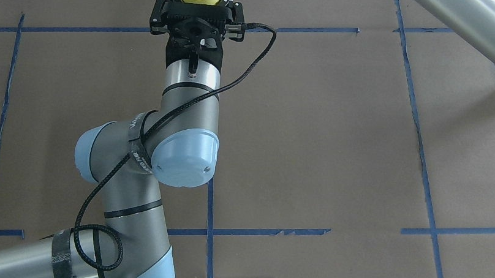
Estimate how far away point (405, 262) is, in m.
0.739
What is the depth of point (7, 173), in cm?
78.9
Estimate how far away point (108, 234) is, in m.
0.525
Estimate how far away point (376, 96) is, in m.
0.852
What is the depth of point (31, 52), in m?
0.875
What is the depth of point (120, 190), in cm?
52.9
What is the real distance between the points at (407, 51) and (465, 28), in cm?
50.9
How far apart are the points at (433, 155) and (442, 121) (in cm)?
7.0
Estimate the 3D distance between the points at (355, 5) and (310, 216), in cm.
45.5
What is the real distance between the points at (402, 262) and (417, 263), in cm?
2.7
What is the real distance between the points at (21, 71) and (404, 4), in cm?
81.2
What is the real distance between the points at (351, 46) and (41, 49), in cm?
64.0
